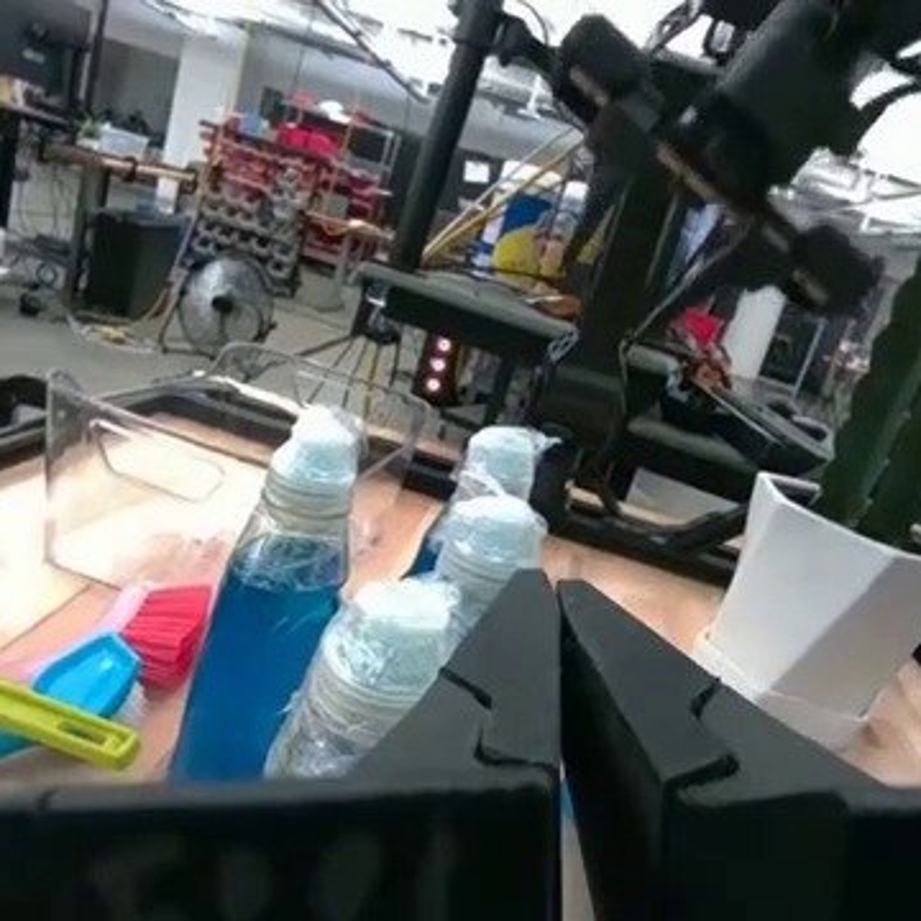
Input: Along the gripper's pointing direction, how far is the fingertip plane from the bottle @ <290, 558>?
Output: 0.165 meters in the pointing direction.
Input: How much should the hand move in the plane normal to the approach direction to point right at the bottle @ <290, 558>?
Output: Shift 0.080 meters to the left and 0.074 meters down.
